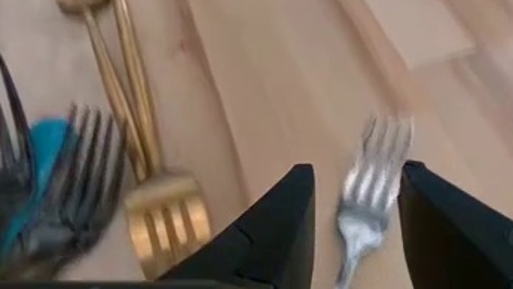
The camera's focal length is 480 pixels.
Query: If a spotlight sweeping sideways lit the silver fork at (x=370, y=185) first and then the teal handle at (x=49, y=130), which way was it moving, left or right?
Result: left
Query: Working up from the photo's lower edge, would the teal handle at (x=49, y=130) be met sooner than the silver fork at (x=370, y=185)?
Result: no
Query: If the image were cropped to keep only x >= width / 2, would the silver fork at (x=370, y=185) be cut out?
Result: no
